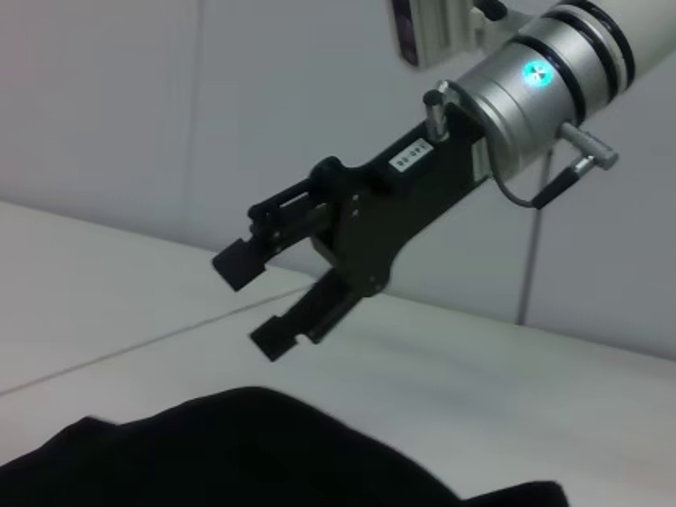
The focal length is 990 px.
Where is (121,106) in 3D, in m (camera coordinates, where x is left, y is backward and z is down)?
(0.231, -1.049, -0.157)

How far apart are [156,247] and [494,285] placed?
34.4 centimetres

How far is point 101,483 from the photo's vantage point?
439 millimetres

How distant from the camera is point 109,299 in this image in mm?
808

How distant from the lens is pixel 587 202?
2.862ft

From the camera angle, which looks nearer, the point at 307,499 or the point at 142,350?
the point at 307,499

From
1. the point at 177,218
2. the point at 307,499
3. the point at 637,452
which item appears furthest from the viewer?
the point at 177,218

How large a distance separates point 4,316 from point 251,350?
18.4 centimetres

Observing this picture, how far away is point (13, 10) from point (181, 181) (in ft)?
0.90

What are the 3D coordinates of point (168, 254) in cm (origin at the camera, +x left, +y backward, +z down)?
(17.1, -99.1, 0.1)

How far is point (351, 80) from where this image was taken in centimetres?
94.5

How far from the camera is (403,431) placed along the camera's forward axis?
0.61 meters

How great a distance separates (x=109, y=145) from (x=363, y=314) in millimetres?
367

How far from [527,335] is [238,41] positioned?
0.40 m

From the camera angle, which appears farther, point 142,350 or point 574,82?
point 142,350

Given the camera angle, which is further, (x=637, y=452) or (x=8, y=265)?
(x=8, y=265)

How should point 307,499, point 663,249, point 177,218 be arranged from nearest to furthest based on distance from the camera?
1. point 307,499
2. point 663,249
3. point 177,218

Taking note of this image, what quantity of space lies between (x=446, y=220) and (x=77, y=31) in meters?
0.45

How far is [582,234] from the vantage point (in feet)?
2.88

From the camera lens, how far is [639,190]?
2.802 feet

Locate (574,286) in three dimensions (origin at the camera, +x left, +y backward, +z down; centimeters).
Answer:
(-20.9, -88.8, 3.0)

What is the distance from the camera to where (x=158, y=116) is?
103.4 cm

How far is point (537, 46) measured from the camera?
0.52 metres
